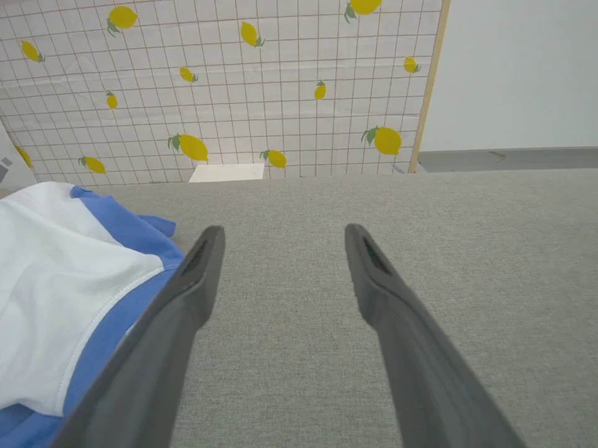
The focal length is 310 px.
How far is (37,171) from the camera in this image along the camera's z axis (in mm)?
958

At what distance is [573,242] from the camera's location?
32.9 centimetres

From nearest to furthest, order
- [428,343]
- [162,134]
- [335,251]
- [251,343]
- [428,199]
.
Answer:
[428,343], [251,343], [335,251], [428,199], [162,134]

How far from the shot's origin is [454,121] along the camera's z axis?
110.9 cm

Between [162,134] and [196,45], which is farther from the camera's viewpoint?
[162,134]

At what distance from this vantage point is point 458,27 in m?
0.925

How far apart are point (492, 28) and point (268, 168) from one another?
31.51 inches

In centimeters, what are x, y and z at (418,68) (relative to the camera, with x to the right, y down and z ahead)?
(31.7, -41.4, 82.0)

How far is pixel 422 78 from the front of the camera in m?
0.837

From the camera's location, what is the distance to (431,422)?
0.225 ft

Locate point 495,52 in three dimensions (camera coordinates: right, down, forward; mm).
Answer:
(617, -540, 975)

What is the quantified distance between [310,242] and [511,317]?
7.19 inches

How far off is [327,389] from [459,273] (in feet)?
0.545

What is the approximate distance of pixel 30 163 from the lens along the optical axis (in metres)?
0.936

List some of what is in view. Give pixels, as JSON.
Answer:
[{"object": "garment", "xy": [37, 292]}]

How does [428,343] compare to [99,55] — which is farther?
[99,55]

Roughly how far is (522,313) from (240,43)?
0.807m

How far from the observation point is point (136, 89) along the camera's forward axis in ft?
2.668
